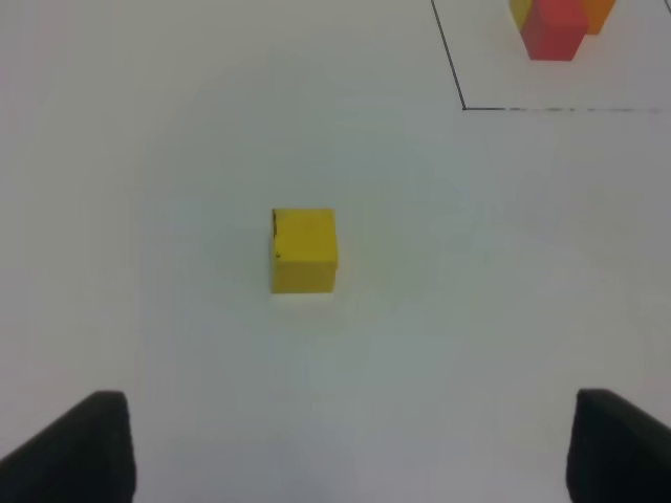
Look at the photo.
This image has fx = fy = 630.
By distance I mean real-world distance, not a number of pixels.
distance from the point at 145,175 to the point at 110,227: 1.9 inches
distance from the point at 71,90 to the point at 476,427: 14.4 inches
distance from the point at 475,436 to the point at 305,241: 5.7 inches
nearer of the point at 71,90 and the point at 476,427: the point at 476,427
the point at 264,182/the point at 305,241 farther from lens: the point at 264,182
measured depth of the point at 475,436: 14.0 inches
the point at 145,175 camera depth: 17.0 inches
